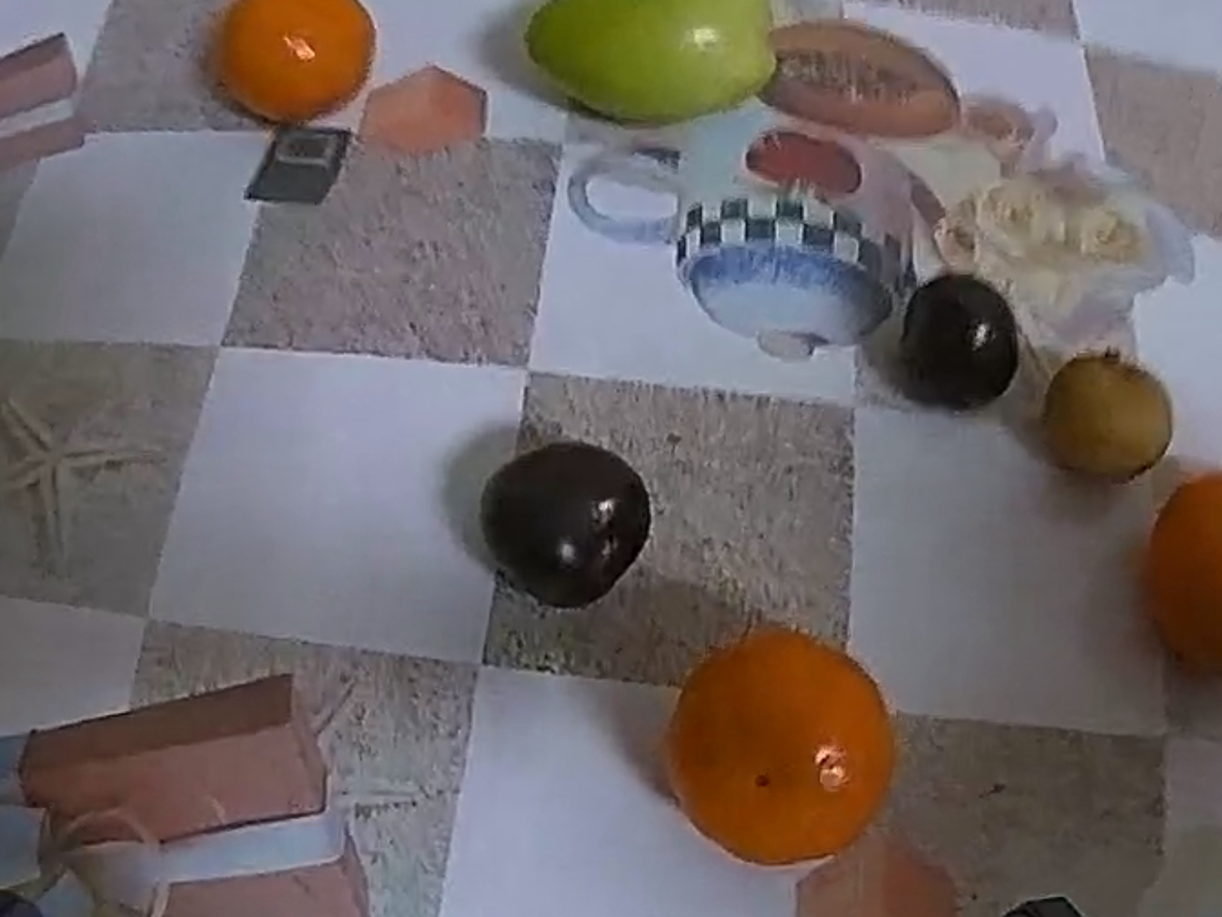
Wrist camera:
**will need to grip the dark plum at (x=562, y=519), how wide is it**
0.030 metres.

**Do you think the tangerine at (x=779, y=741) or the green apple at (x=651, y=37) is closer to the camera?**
The tangerine.

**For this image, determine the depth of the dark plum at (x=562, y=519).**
0.191 metres.

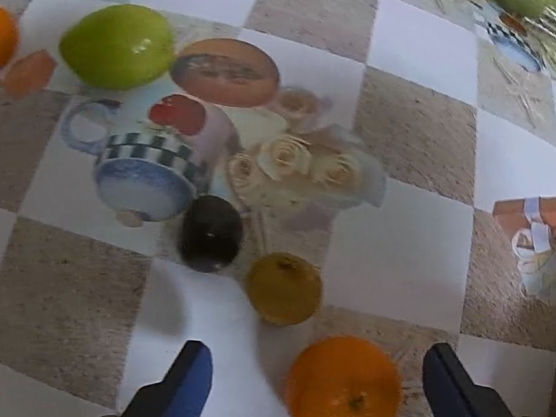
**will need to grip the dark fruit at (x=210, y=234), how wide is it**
0.022 metres.

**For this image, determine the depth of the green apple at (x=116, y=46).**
0.134 metres.

